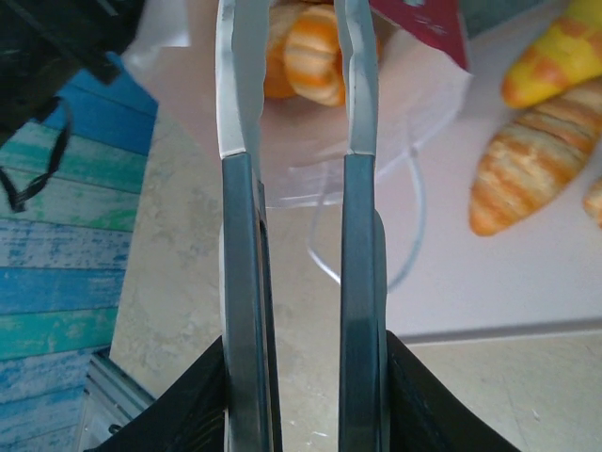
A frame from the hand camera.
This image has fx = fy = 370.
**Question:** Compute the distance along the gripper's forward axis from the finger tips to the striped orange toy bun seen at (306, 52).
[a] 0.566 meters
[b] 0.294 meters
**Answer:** [b]

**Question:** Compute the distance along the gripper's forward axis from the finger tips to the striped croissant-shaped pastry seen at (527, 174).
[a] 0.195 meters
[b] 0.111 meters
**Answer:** [a]

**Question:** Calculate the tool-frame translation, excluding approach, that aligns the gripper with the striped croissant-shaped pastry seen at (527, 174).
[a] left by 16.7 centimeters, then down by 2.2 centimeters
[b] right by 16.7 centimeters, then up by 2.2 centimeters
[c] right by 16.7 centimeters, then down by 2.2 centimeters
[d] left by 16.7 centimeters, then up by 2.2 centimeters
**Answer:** [c]

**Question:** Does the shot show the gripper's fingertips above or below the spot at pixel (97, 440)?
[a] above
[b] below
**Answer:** [a]

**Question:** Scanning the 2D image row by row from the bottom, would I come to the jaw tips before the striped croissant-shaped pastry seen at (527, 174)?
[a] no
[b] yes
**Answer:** [b]

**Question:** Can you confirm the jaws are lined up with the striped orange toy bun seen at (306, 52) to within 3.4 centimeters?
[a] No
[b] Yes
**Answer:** [a]

